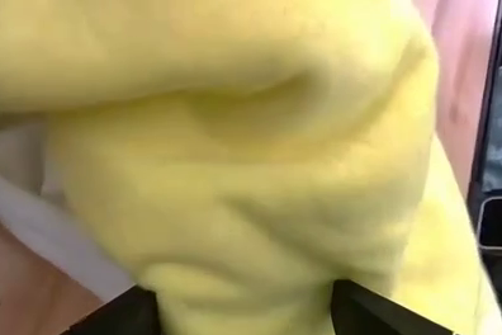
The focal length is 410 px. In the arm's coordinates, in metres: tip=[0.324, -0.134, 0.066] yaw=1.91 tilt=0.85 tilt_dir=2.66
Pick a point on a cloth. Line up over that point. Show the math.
Cloth: at (245, 315)
Where the gripper would land: (248, 301)
Gap right in the image ≈ -0.006 m
Gap up in the image ≈ -0.003 m
Image right, in the arm's axes = (cos(yaw), sin(yaw)) = (cos(1.91), sin(1.91)) = (-0.333, 0.943)
Image up, in the arm's axes = (-sin(yaw), cos(yaw)) = (-0.943, -0.333)
Move = gap right × image right + gap up × image up = -0.006 × (-0.333, 0.943) + (-0.003) × (-0.943, -0.333) = (0.005, -0.005) m
Target = tip + move = (0.324, -0.134) + (0.005, -0.005) = (0.329, -0.139) m
Distance to move = √(0.005² + (-0.005)²) = 0.007 m
Lined up before moving (within 0.02 m)? 0.007 < 0.02, so yes
